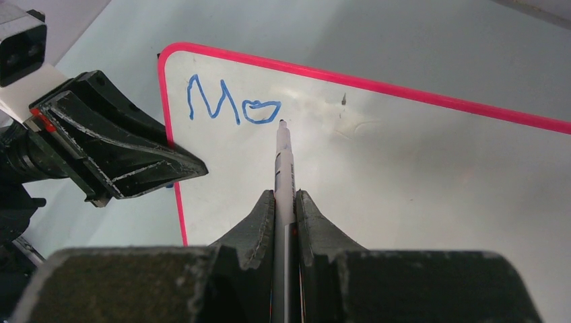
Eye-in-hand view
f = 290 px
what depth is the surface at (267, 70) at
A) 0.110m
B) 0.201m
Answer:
B
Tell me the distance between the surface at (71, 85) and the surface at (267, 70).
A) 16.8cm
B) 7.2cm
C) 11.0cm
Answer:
A
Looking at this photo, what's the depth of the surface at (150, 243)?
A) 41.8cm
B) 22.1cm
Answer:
A
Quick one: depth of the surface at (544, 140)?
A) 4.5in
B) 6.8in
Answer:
B
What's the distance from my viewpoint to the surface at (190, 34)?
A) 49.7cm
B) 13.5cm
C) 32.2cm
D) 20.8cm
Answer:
A
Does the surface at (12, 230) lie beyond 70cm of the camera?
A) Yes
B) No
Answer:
B
